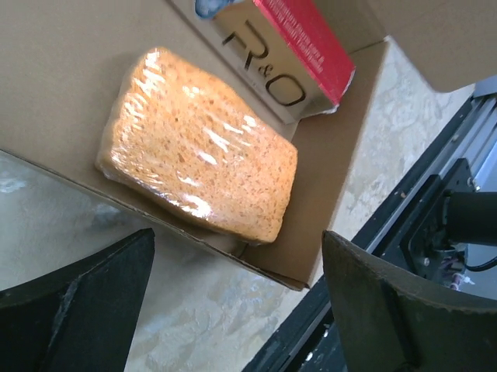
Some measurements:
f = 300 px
I need to line up with the box at pixel (67, 52). How far sideways?
1: right 0.083 m 2: left 0.083 m
2: left 0.083 m
Forward gap along the gripper's pointing direction between gripper tips and the box at pixel (67, 52)?
1: 0.049 m 2: 0.069 m
2: 0.069 m
